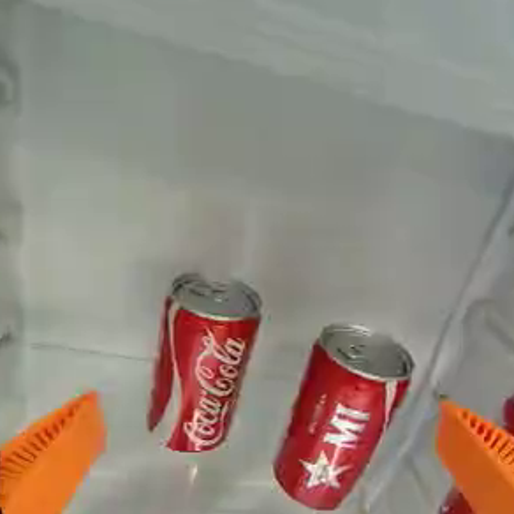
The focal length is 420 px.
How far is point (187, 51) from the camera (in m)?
0.263
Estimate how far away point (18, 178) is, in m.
0.285
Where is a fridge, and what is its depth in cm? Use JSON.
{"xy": [166, 62], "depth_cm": 26.4}
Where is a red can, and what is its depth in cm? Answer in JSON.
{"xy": [358, 370], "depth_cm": 21.4}
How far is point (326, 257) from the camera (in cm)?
34.0
